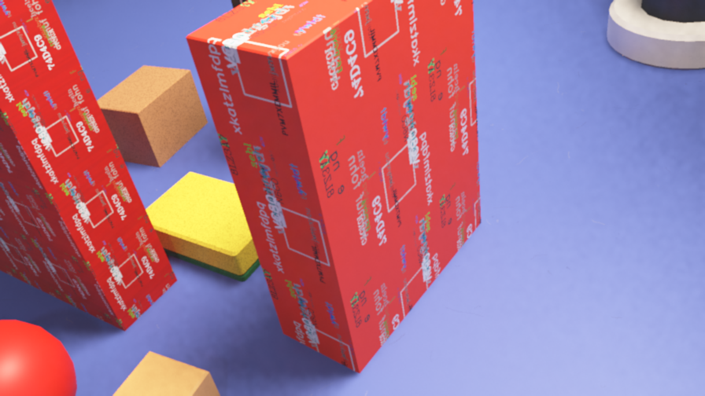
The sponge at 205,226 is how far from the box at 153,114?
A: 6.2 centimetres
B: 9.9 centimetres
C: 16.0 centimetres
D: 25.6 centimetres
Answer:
C: 16.0 centimetres
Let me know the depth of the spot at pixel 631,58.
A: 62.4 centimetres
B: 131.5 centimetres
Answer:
A: 62.4 centimetres
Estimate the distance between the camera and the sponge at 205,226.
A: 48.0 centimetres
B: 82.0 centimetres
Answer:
A: 48.0 centimetres
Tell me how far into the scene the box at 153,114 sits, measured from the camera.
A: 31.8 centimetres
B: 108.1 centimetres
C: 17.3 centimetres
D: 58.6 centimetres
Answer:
D: 58.6 centimetres
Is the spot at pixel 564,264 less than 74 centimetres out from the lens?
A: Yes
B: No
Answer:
A: Yes
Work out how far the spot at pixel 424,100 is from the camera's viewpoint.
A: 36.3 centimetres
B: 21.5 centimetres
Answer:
A: 36.3 centimetres
